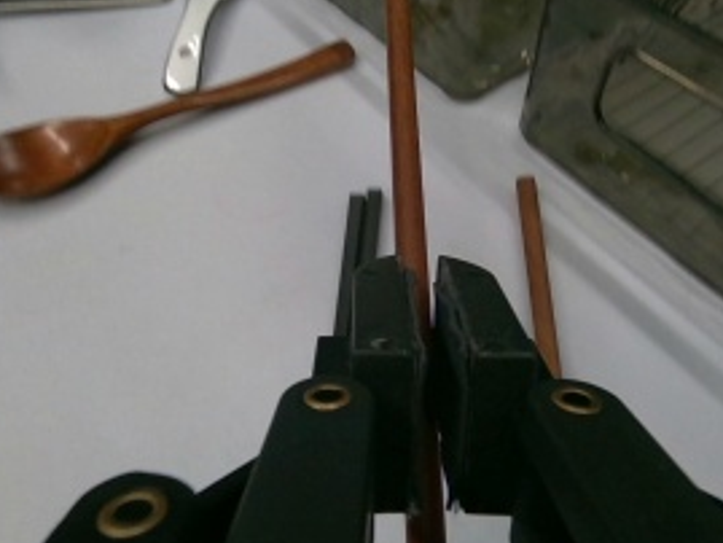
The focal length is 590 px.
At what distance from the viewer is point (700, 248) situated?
0.19 metres

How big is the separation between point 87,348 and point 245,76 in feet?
0.49

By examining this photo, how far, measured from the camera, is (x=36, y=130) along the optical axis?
0.25 meters

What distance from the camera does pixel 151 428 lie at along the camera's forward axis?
0.19 meters

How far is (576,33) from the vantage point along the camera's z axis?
18.7 cm

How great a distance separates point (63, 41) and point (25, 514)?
0.25 m

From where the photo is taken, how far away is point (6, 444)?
187mm

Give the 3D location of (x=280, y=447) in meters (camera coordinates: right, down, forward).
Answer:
(-0.008, 0.018, 0.060)

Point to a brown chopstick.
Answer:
(404, 111)

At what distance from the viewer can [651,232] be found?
0.21m

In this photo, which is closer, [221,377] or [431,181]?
[221,377]

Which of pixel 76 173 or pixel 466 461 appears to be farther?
pixel 76 173

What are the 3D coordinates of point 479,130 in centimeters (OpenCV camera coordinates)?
(5.1, -6.0, 24.9)

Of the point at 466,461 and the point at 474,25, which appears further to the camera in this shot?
the point at 474,25

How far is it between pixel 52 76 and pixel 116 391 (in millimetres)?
190

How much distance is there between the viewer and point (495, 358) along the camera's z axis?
0.07 metres

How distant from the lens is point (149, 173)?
9.86 inches
